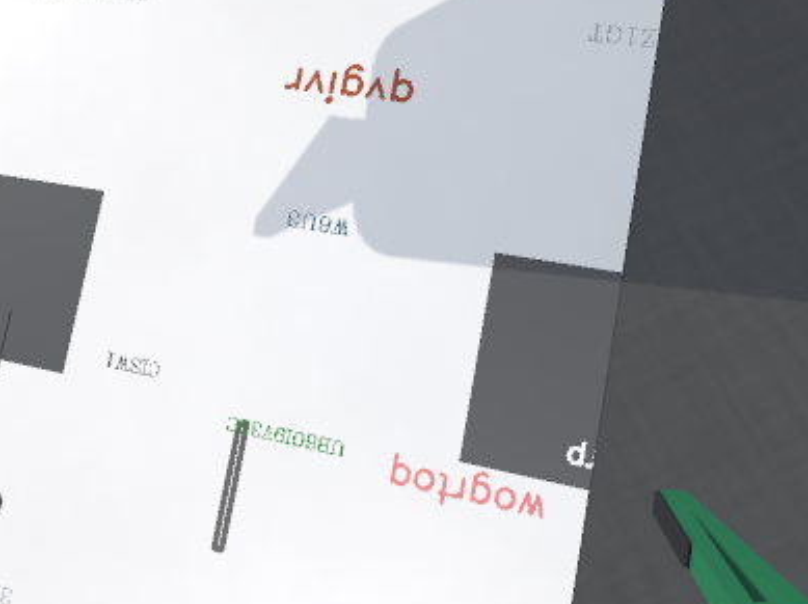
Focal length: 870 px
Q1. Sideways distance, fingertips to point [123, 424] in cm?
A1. Left by 5.8 centimeters.

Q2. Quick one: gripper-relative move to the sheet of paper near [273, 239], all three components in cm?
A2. Left by 1.7 centimeters, up by 1.6 centimeters and forward by 10.7 centimeters.

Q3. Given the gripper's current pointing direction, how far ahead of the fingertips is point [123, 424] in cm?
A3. 9.5 centimeters.

